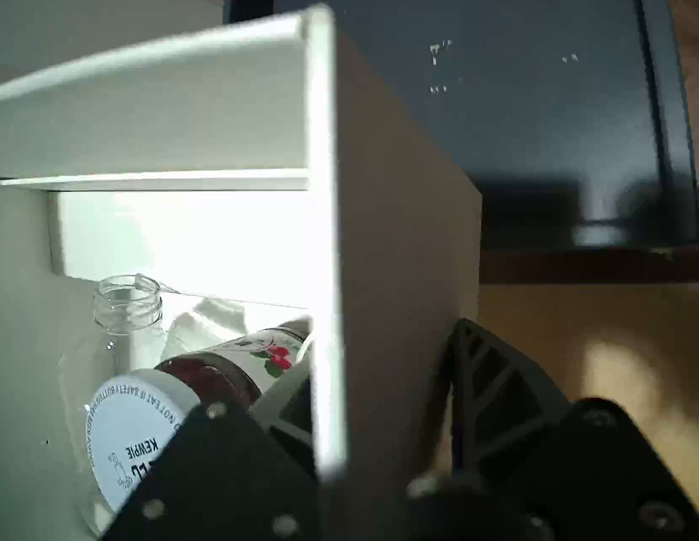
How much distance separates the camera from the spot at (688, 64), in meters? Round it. 0.73 meters
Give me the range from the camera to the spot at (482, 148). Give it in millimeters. 267 millimeters
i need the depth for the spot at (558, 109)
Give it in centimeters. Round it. 23 centimeters
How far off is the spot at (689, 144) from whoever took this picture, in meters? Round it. 0.14 meters
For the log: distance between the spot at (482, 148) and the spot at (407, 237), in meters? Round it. 0.21 meters
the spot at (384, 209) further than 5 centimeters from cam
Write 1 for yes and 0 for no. 1
